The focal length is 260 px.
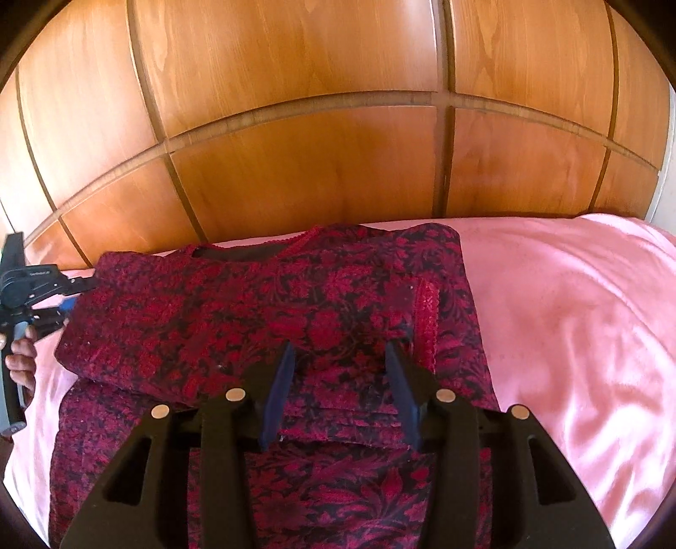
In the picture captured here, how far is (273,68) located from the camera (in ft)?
0.761

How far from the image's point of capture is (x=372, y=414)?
12.0 cm

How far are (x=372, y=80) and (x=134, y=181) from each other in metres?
0.393

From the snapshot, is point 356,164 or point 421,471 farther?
point 356,164

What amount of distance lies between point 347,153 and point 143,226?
1.242 ft

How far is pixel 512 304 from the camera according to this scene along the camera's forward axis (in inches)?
8.10

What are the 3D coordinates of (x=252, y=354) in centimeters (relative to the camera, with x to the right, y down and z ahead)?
(-5.0, 4.3, 14.5)

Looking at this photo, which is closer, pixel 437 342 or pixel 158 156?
pixel 437 342

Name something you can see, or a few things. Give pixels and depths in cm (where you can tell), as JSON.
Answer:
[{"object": "dark red floral garment", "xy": [262, 321], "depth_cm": 16.4}, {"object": "pink blanket", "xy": [571, 338]}]

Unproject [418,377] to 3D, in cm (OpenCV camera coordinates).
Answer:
(3.0, 3.5, 8.8)

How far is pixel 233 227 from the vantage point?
15.48 inches

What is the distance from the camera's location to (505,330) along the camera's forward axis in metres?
0.187

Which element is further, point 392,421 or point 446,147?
point 446,147

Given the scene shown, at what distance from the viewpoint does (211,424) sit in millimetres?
61

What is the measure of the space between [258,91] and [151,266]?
0.246 meters

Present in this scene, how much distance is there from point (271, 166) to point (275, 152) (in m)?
0.022

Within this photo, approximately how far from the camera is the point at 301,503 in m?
0.101

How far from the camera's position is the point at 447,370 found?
133mm
